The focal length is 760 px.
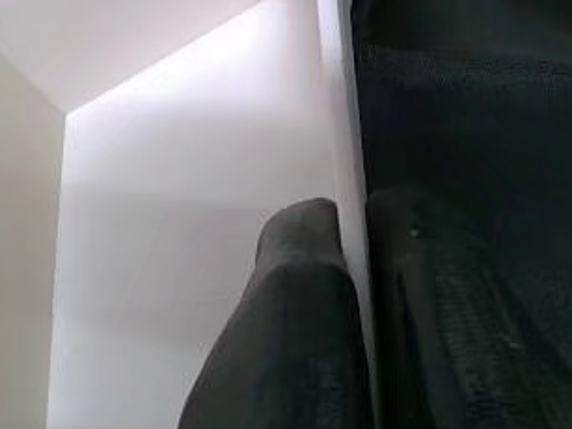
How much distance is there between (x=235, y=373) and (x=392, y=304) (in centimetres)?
1.7

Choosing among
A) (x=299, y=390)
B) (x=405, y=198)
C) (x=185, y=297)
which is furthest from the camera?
(x=185, y=297)

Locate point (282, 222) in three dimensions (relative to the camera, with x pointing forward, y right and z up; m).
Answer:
(0.084, 0.000, -0.001)

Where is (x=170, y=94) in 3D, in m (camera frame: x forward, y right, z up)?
(0.143, -0.022, 0.023)

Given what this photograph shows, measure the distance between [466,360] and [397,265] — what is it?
0.046 ft

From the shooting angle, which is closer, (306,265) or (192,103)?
(306,265)

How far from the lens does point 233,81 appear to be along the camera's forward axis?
13.7 centimetres

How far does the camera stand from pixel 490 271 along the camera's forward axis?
0.233ft

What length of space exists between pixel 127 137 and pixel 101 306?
0.105 ft

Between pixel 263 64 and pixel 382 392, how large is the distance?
3.06 inches

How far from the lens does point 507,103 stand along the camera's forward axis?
126 millimetres

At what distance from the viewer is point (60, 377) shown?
12.9 centimetres

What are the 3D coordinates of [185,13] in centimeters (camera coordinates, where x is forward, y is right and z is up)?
(13.8, -1.9, 3.7)

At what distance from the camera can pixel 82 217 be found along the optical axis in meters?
0.14

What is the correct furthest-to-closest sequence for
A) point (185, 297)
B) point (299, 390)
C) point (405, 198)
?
point (185, 297)
point (405, 198)
point (299, 390)

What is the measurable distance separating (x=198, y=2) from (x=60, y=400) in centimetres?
7.3

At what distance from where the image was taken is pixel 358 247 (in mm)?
79

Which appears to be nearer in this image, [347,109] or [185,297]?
[347,109]

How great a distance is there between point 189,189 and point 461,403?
0.266ft

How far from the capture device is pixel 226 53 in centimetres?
14.0

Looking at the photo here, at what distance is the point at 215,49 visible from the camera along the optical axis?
0.14m

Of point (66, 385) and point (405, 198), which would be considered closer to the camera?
point (405, 198)

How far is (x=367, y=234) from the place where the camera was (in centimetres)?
8.2
